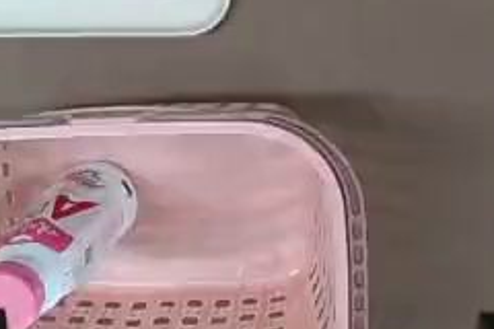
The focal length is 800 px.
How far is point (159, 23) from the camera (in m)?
0.62
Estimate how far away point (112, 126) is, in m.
0.47
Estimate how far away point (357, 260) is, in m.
0.46
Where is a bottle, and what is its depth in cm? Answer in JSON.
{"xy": [77, 218], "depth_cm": 52.7}
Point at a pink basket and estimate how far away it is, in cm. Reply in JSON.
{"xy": [219, 321], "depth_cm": 59.8}
